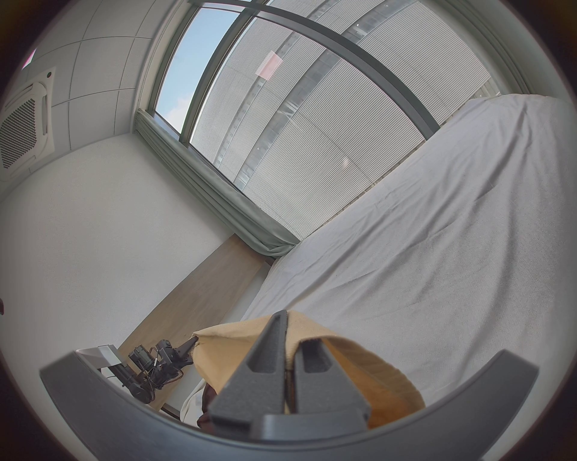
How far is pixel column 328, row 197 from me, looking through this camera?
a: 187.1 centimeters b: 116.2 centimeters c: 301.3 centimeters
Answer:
b
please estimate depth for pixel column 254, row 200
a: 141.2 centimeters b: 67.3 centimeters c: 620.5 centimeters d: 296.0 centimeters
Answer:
a
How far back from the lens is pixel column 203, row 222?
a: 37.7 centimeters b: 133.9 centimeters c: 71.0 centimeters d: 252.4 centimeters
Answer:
b
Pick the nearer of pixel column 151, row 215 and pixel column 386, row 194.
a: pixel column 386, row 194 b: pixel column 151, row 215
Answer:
a
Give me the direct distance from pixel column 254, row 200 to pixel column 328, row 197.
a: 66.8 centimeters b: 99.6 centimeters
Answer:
a
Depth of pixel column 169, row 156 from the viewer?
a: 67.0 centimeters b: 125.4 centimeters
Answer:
b
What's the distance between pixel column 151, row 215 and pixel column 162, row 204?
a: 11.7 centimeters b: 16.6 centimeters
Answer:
b
